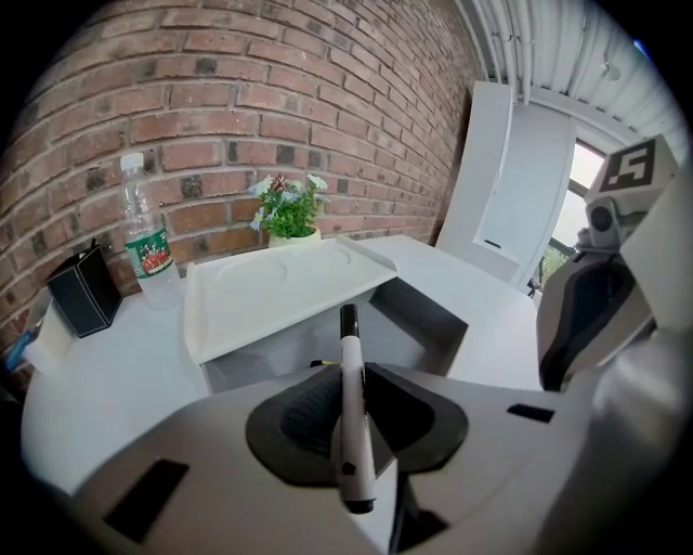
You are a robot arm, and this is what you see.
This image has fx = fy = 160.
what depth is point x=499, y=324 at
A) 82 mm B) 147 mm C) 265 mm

C

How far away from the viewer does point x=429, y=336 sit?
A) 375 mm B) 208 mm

B

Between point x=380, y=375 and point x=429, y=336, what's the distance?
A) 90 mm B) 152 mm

B

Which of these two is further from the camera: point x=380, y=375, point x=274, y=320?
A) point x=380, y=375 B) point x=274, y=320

B

